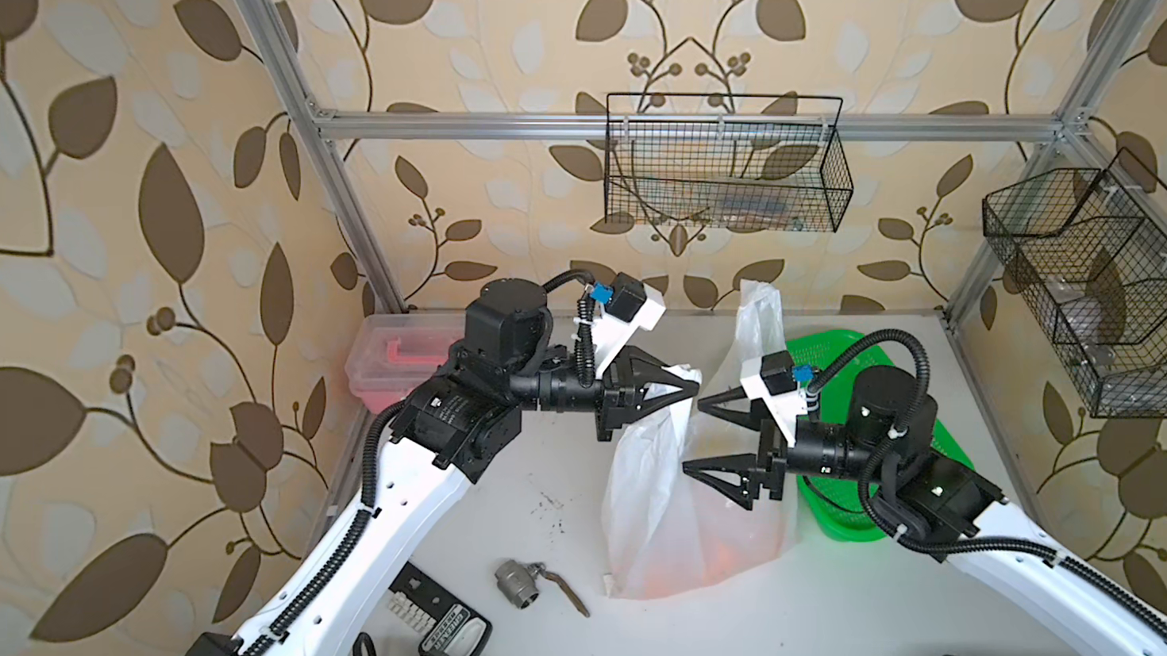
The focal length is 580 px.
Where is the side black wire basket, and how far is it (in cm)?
(1149, 313), 74.6 cm
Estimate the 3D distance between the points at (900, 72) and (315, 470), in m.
1.13
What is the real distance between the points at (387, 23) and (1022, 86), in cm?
96.3
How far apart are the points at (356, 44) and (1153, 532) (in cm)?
132.5
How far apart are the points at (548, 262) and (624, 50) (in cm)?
43.0
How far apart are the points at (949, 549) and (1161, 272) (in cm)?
53.4
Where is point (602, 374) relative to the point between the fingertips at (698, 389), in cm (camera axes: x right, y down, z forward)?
-9.3, -1.5, -4.2
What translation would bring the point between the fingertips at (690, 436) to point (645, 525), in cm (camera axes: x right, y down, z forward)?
-4.8, 10.9, 5.0
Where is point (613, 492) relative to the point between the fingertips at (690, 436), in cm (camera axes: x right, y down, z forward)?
-8.6, 7.5, 7.1
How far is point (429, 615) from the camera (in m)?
0.83
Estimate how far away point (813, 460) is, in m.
0.57
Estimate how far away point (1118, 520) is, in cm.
84.1
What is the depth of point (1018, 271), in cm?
83.2
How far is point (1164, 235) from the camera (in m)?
0.73
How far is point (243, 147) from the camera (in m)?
0.81
